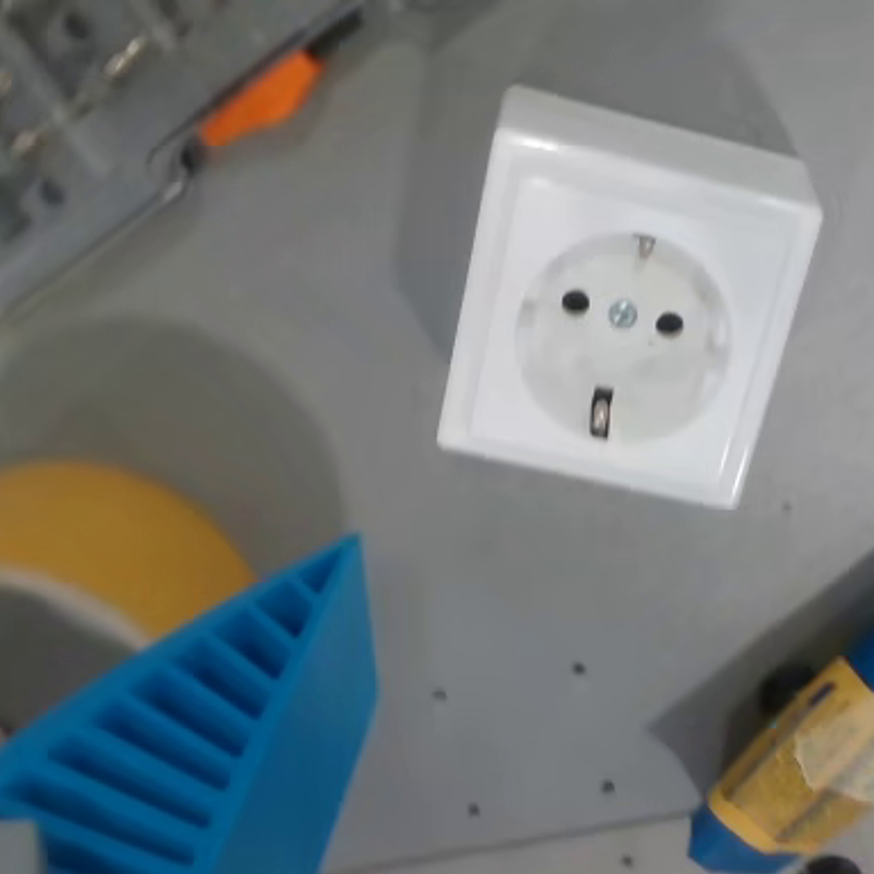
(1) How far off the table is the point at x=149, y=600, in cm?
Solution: 4.2 centimetres
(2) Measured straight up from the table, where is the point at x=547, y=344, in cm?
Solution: 3.9 centimetres
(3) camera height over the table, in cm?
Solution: 29.5 centimetres
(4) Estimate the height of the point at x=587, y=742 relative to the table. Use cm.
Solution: 0.0 centimetres
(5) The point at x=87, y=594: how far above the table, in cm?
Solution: 5.1 centimetres
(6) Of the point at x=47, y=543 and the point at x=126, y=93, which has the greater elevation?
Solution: the point at x=47, y=543
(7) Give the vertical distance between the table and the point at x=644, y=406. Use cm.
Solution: 4.1 centimetres
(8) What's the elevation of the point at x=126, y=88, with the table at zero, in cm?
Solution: 1.9 centimetres
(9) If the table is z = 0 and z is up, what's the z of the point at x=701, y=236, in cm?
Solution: 4.9 centimetres
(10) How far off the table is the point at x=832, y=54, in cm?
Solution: 0.0 centimetres
